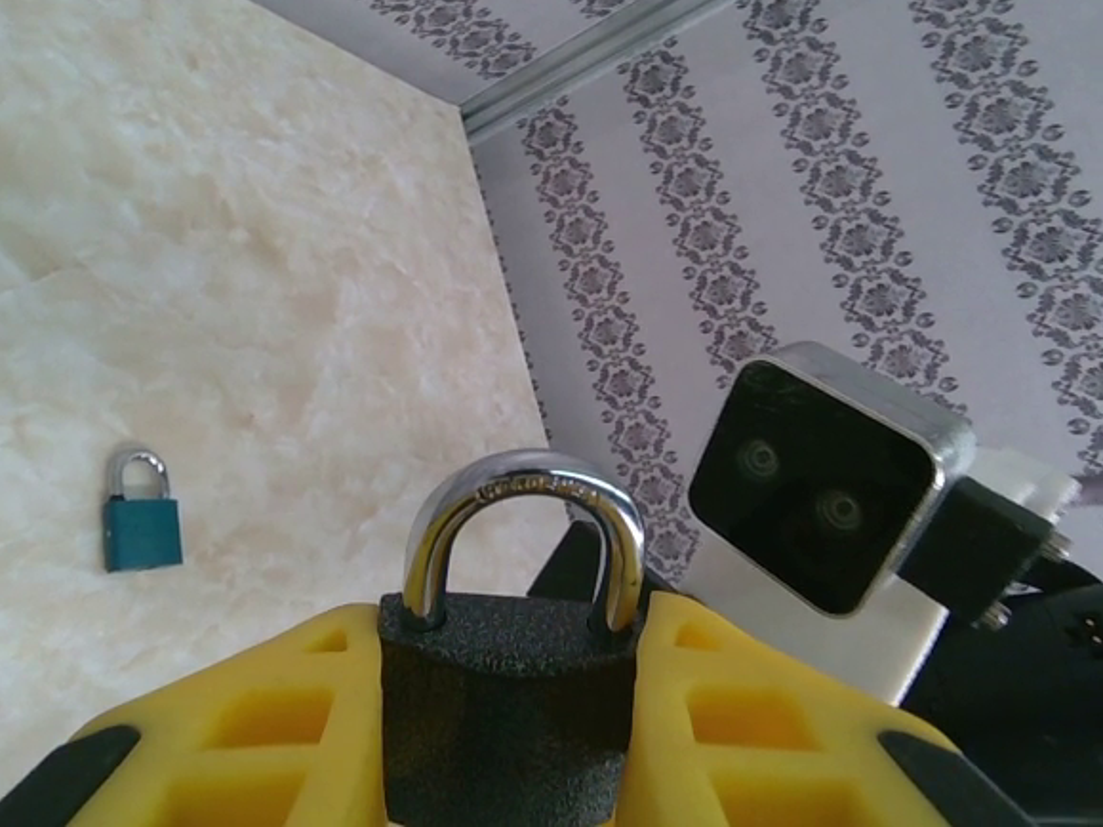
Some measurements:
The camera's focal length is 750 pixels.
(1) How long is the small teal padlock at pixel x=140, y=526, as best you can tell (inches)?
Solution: About 2.5 in.
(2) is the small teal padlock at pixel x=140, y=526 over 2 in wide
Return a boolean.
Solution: False
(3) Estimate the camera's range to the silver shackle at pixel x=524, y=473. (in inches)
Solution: About 3.0 in.
